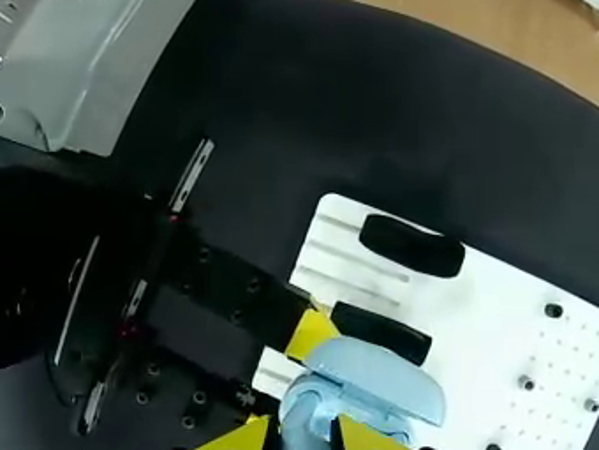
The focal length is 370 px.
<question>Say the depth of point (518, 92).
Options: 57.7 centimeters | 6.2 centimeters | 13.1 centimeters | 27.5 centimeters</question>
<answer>27.5 centimeters</answer>
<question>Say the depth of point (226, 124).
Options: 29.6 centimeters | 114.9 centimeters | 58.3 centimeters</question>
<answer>29.6 centimeters</answer>
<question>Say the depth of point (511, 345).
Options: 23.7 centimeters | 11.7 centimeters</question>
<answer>23.7 centimeters</answer>
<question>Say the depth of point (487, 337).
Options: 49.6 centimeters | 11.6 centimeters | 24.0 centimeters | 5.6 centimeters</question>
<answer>24.0 centimeters</answer>
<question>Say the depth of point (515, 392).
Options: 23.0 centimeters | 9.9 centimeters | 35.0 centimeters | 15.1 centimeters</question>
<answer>23.0 centimeters</answer>
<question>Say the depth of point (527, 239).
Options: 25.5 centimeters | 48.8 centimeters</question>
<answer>25.5 centimeters</answer>
